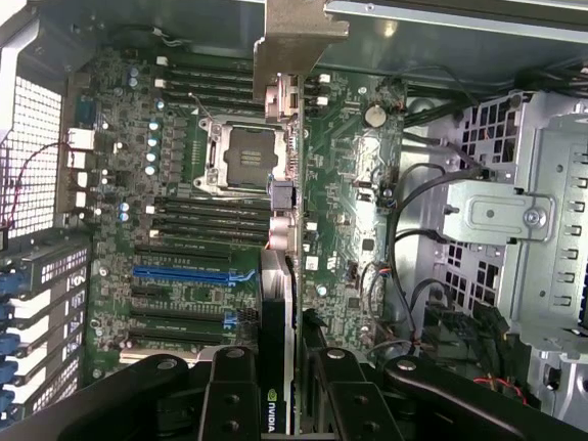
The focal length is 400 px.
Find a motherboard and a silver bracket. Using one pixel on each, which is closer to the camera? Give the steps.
Motherboard: pixel (180, 160), depth ≈ 37.7 cm
Silver bracket: pixel (487, 213), depth ≈ 31.2 cm
Comparison: 31.2 < 37.7
Answer: silver bracket
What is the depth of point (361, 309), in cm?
39.4
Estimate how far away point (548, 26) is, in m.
0.241
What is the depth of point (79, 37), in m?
0.296
